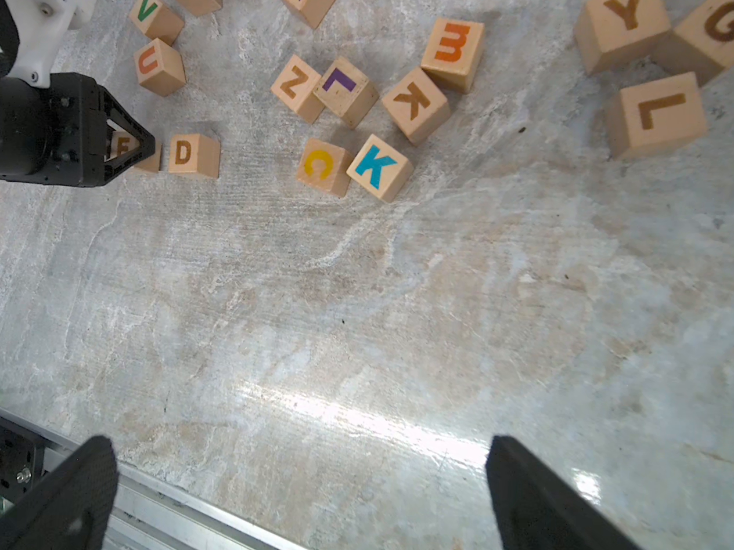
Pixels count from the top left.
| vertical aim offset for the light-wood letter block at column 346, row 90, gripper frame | Up 5.1 cm |
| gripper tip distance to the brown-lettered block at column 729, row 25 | 26.1 cm |
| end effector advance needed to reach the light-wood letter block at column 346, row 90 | 21.2 cm |
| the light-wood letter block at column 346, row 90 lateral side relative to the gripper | Right |
